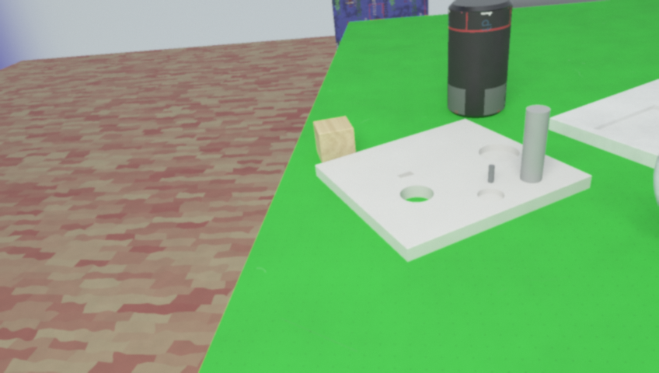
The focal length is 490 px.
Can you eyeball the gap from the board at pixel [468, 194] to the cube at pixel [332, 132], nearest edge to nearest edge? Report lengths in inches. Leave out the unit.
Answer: 0.3
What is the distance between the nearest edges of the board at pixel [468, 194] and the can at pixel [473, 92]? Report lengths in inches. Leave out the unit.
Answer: 1.0
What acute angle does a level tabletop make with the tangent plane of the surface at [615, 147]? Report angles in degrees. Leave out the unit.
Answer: 90
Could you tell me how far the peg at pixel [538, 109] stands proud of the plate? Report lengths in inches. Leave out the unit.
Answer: 2.4
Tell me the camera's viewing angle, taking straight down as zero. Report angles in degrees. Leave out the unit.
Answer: 61
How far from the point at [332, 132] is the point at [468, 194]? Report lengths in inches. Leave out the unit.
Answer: 5.9
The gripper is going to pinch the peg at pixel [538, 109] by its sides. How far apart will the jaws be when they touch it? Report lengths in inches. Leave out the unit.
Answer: 0.7
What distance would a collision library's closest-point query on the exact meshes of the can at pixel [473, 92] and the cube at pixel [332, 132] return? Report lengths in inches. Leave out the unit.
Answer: 5.3
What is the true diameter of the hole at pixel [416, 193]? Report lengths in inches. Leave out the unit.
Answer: 1.1
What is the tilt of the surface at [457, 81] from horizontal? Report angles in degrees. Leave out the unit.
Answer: 90
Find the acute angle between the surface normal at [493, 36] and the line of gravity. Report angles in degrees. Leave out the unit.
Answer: 90
